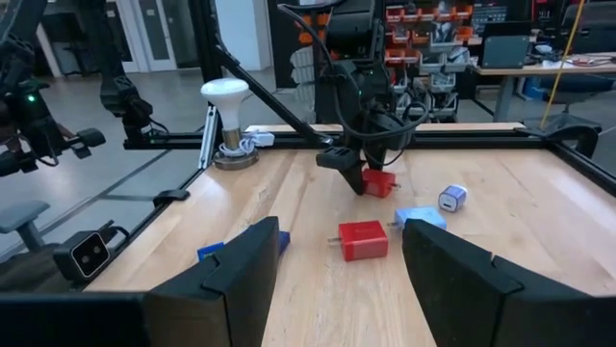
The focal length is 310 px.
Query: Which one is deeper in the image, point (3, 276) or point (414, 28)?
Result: Point (414, 28).
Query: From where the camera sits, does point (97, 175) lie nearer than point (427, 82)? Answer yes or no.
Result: No.
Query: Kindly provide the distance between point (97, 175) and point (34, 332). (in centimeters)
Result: 333 cm.
